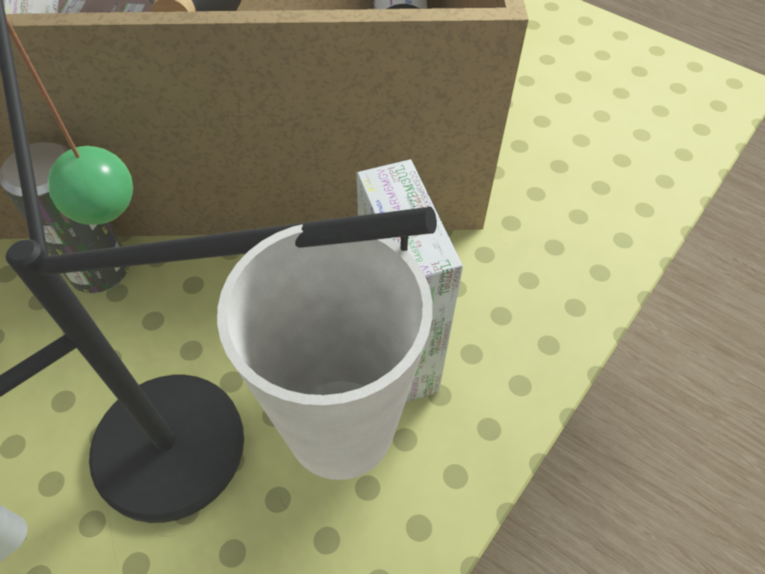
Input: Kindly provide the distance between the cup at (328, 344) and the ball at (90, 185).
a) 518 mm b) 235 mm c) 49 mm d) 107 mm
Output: b) 235 mm
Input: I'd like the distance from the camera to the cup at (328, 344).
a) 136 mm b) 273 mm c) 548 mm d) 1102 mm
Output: b) 273 mm
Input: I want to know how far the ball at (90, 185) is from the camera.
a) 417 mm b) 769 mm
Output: a) 417 mm
